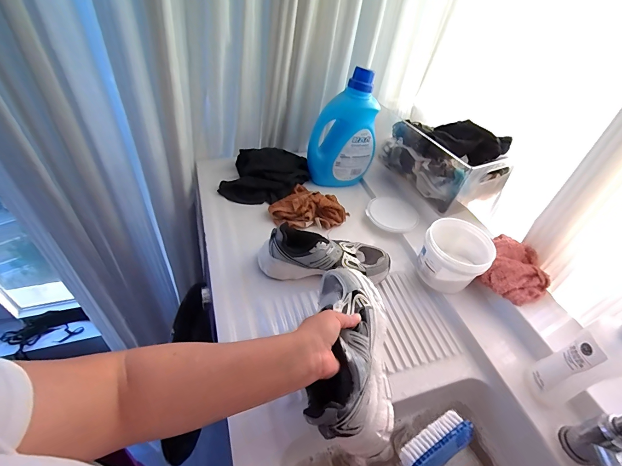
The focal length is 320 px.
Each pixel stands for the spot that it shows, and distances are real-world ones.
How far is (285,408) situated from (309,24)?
2.343 feet

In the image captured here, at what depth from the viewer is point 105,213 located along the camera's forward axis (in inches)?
32.39

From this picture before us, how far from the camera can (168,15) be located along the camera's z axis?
550 millimetres

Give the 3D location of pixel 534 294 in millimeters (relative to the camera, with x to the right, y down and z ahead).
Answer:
(405, 111, 582)

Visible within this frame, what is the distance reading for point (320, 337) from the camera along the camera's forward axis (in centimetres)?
37.8

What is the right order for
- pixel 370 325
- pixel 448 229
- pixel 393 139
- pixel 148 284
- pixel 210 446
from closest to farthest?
1. pixel 370 325
2. pixel 448 229
3. pixel 393 139
4. pixel 148 284
5. pixel 210 446

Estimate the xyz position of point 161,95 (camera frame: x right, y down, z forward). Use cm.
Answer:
(-32.6, -30.1, 70.1)

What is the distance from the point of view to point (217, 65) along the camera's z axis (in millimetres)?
689

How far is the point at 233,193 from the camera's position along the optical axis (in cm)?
74.7

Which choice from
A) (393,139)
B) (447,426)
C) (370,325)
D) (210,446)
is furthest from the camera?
(210,446)

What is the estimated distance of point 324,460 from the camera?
19.55 inches

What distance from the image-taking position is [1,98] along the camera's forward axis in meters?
0.543

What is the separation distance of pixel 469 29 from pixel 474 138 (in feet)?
0.824

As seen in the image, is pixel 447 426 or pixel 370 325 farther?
pixel 370 325

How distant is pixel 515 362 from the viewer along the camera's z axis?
550mm

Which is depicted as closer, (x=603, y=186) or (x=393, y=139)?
(x=603, y=186)

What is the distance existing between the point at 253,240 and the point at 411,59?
0.624 metres

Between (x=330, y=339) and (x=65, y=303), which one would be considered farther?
(x=65, y=303)

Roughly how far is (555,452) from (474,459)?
116mm

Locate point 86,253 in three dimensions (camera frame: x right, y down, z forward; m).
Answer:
(-0.624, 0.057, 0.891)

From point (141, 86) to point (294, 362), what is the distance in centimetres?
81.1

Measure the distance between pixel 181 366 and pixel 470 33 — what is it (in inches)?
35.16

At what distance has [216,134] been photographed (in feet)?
2.663
